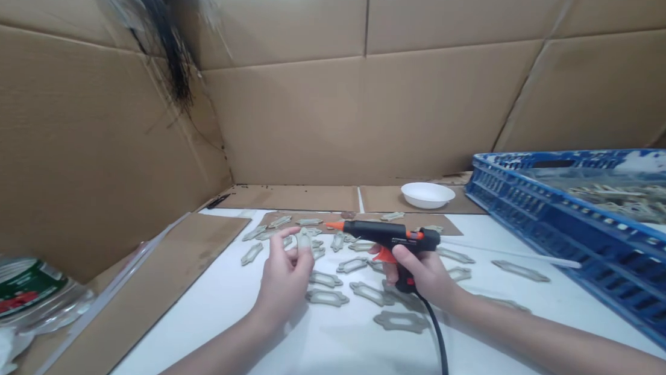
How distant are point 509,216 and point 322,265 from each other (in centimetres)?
41.9

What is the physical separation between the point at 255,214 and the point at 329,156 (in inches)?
12.20

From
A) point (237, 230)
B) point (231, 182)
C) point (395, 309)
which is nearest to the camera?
point (395, 309)

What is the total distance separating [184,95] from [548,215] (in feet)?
2.518

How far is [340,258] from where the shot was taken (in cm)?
34.3

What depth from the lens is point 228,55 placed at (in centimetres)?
43.5

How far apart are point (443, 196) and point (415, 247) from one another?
31.7 centimetres

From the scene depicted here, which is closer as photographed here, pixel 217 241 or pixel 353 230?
pixel 353 230

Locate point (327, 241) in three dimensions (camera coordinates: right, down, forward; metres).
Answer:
(-0.012, 0.144, 0.387)

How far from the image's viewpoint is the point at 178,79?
14.47 inches

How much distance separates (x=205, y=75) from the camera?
1.514 ft

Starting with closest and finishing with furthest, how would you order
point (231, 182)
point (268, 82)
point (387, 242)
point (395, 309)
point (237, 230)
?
1. point (387, 242)
2. point (395, 309)
3. point (237, 230)
4. point (268, 82)
5. point (231, 182)

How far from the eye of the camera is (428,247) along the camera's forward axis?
8.47 inches

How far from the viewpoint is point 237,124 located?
1.789 feet

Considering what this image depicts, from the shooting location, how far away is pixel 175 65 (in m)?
0.350

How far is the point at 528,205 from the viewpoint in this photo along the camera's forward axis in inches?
15.46

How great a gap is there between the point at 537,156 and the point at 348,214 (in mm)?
535

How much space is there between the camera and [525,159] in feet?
1.788

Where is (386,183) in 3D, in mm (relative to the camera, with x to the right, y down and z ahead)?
(171, -19, 632)

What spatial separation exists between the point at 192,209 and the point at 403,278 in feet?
1.825

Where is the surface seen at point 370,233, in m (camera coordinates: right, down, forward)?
(0.042, 0.071, 0.225)

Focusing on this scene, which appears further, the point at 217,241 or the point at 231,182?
the point at 231,182

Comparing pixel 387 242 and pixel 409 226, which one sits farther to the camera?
pixel 409 226
